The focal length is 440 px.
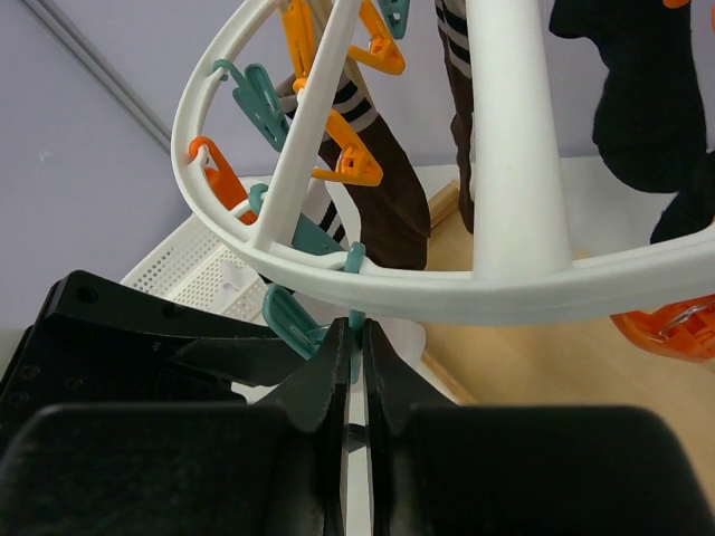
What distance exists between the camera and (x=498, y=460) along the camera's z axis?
3.1 cm

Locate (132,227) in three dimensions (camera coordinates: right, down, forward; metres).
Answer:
(-0.468, -0.093, 0.886)

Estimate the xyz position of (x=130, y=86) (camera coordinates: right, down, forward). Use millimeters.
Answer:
(-442, -355, 825)

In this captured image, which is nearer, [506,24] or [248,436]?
[248,436]

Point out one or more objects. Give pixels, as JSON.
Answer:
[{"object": "round white plastic hanger", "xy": [447, 293]}]

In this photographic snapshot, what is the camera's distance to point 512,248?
0.105m

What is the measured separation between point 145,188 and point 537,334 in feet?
2.635

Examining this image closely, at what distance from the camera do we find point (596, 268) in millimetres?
99

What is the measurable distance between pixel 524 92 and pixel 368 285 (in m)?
0.070

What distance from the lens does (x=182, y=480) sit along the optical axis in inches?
1.22

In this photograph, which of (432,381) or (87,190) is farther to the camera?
(87,190)

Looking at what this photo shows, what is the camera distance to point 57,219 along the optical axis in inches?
29.72

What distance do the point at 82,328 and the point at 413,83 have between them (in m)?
0.593

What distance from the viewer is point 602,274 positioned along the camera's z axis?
3.87 inches

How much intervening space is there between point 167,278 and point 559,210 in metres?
0.836

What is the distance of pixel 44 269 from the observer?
0.740 m

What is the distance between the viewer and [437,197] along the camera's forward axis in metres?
0.727

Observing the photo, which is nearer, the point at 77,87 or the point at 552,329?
the point at 552,329
